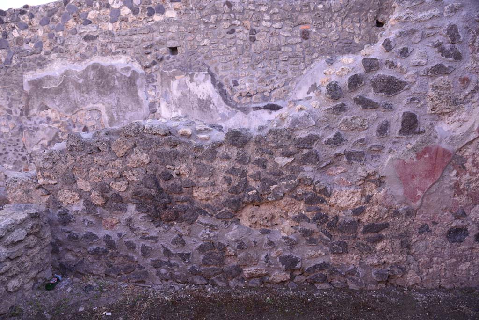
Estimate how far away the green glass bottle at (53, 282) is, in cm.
284.7
